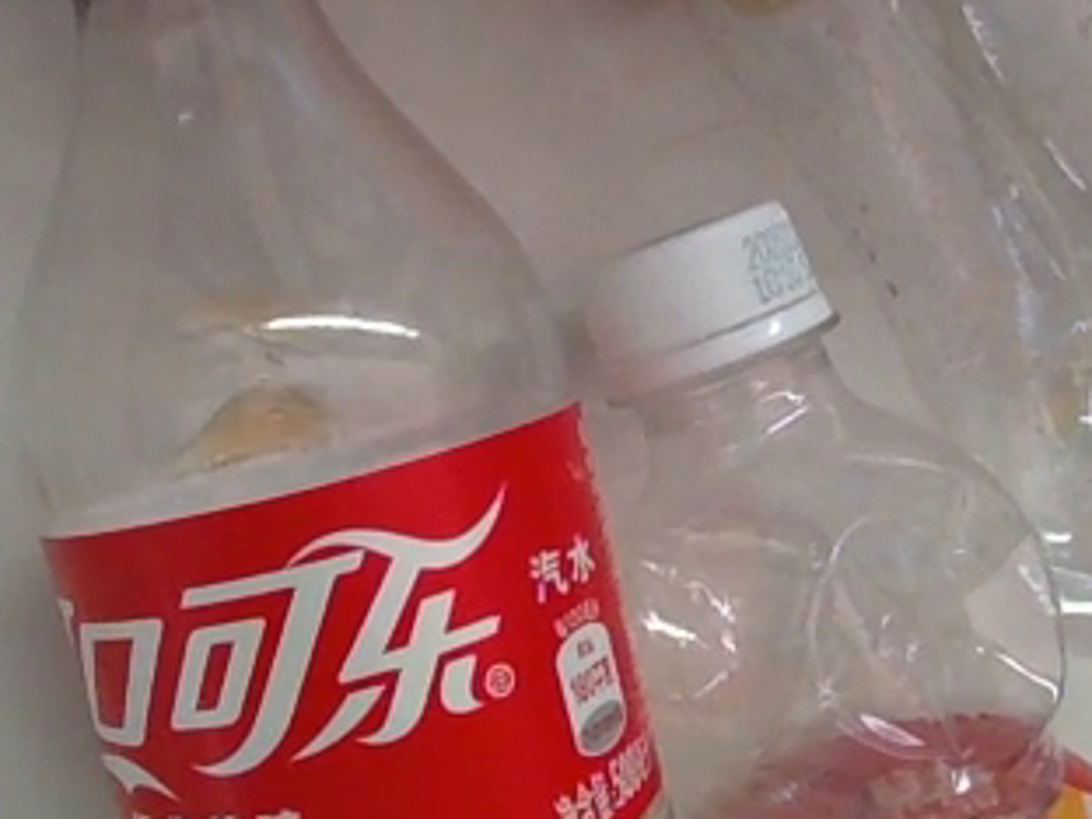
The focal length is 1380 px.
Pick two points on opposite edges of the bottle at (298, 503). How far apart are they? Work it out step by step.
True size ≈ 5.6 cm
Edges: (52, 561), (580, 439)
Apparent size = √((580 − 52)² + (561 − 439)²) = 542 px
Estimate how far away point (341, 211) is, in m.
0.15
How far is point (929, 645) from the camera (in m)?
0.17
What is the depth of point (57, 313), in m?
0.15
